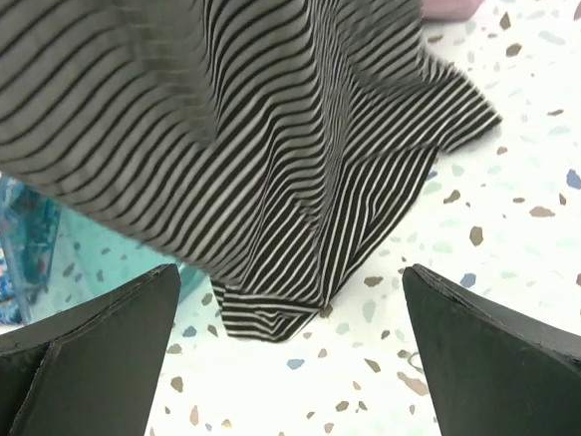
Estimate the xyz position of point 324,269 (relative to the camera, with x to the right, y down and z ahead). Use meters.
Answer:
(0.034, 0.053, 0.398)

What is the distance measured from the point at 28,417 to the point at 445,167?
0.421 meters

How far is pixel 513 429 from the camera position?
0.076 m

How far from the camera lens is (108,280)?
526 millimetres

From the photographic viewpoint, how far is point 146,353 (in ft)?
0.385

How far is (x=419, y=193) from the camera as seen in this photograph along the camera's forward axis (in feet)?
1.367

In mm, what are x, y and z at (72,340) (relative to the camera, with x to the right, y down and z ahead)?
(-45, 25, 79)

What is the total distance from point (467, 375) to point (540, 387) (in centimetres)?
3.0

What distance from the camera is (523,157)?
0.393 meters

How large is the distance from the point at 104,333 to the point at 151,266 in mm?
440

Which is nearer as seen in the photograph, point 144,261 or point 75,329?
point 75,329

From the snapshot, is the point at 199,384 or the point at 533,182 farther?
the point at 199,384

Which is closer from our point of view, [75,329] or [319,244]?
[75,329]

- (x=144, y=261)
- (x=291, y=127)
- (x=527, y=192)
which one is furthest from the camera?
(x=144, y=261)

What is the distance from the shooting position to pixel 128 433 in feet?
0.341

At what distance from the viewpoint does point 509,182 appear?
388mm

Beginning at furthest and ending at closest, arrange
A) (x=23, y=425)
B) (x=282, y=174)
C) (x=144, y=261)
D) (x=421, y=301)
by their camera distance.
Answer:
(x=144, y=261) → (x=282, y=174) → (x=421, y=301) → (x=23, y=425)

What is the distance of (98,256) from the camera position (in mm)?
550

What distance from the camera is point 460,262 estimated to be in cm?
37.5

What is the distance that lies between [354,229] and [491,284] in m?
0.140

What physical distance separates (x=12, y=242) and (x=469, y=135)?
24.38 inches

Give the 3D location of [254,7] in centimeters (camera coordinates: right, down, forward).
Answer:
(-1.8, -10.6, 19.9)

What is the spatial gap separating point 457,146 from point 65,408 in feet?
1.379
